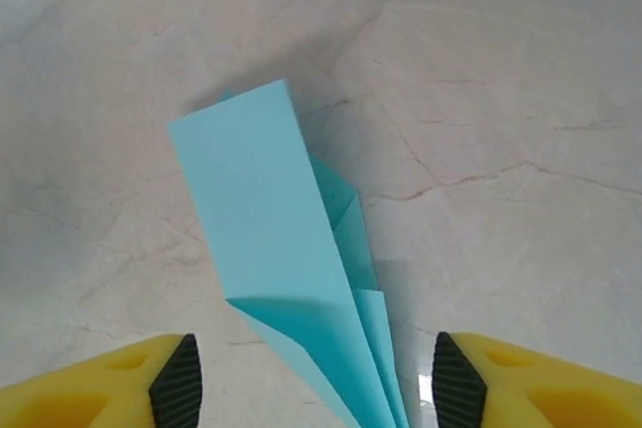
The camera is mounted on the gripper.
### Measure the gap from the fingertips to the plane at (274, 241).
151 millimeters, roughly.

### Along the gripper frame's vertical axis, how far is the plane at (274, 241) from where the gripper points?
You'd move 67 millimeters down.

